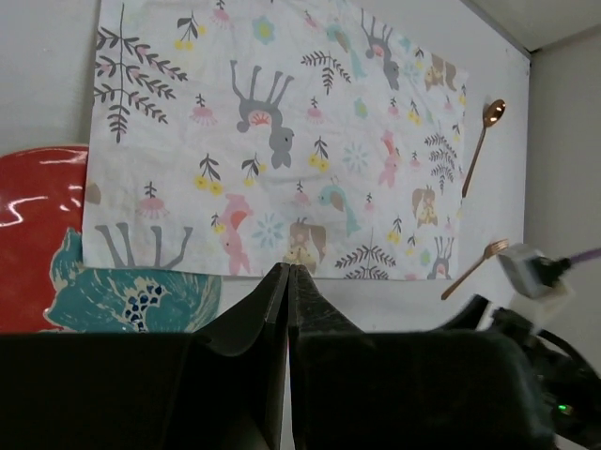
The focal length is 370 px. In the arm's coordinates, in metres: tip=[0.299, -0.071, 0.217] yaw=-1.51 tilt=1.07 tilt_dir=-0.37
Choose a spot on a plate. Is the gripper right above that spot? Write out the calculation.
Plate: at (49, 292)
Going straight down, the gripper lands at: (152, 256)
Offset right in the image ~ -0.073 m
Offset up in the image ~ -0.024 m
Image right, in the arm's axes = (cos(yaw), sin(yaw)) = (cos(-1.51), sin(-1.51)) = (0.061, -0.998)
Image up, in the arm's axes = (-sin(yaw), cos(yaw)) = (0.998, 0.061)
Move = offset right * image right + offset up * image up = -0.073 * (0.061, -0.998) + (-0.024) * (0.998, 0.061) = (-0.028, 0.071) m
New position = tip + move = (0.299, -0.071) + (-0.028, 0.071) = (0.271, 0.000) m
Length of the move = sqrt((-0.028)**2 + 0.071**2) = 0.076 m
Lined up (within 0.02 m)? 0.076 >= 0.02, so no
